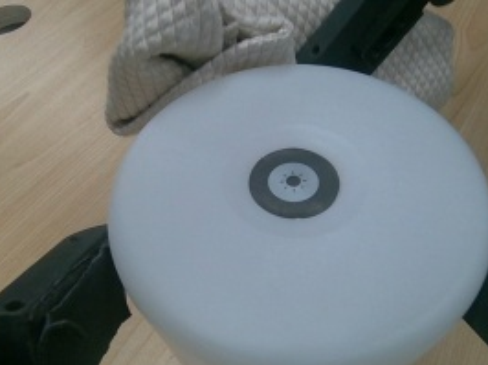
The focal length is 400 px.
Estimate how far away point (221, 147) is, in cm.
8.1
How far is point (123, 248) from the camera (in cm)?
6.9
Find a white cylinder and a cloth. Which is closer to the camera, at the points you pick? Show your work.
White cylinder: pixel (303, 276), depth ≈ 6.4 cm
Cloth: pixel (191, 41), depth ≈ 10.0 cm
Compare the depths: 6.4 < 10.0
Answer: white cylinder
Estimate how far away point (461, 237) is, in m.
0.067
